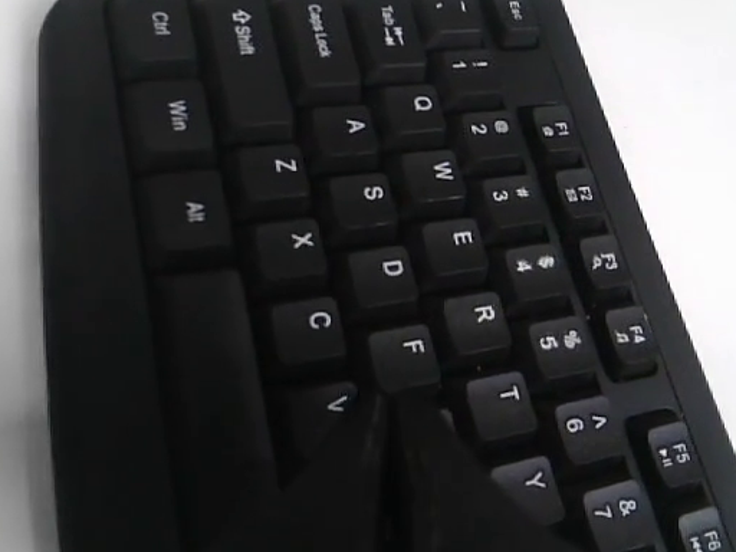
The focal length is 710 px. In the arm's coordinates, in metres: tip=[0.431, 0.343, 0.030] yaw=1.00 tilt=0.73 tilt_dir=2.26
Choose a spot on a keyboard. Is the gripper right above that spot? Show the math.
Keyboard: pixel (319, 194)
Going straight down, the gripper lands at: (353, 487)
Offset right in the picture: about -0.009 m
Offset up in the picture: about 0.066 m
Picture right, in the arm's axes = (cos(yaw), sin(yaw)) = (cos(1.00), sin(1.00)) = (0.540, 0.841)
Picture up, in the arm's axes = (-sin(yaw), cos(yaw)) = (-0.841, 0.540)
Move = offset right * picture right + offset up * picture up = -0.009 * (0.540, 0.841) + 0.066 * (-0.841, 0.540) = (-0.060, 0.028) m
Target = tip + move = (0.431, 0.343) + (-0.060, 0.028) = (0.371, 0.371) m
Distance to move = sqrt((-0.060)^2 + 0.028^2) = 0.066 m
Lined up (within 0.02 m)? 0.066 >= 0.02, so no
